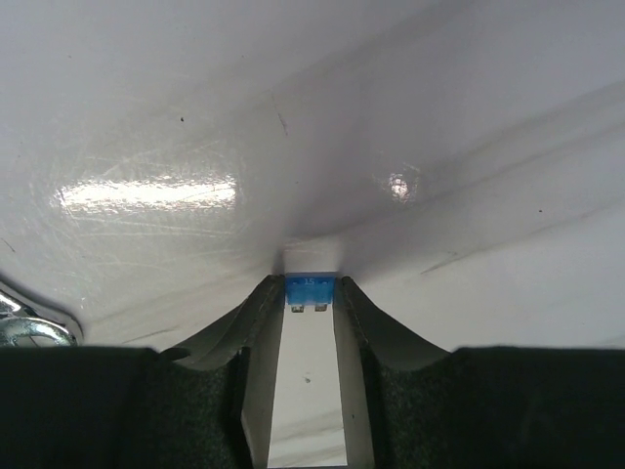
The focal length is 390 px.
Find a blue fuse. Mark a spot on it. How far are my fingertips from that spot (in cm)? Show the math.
Where the fingertips would meet: pixel (300, 283), depth ≈ 14.9 cm
Blue fuse: pixel (307, 288), depth ≈ 14.8 cm
Forward = object depth - fingertip depth = 14.8 - 14.9 = -0.1 cm
Right of the fingertips ≈ 0.2 cm
Down from the fingertips ≈ 0.2 cm
Distance = √(forward² + right² + down²) = √((-0.1)² + 0.2² + 0.2²) = 0.3 cm
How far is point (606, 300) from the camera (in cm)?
16.4
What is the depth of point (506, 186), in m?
0.128
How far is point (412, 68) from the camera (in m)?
0.104
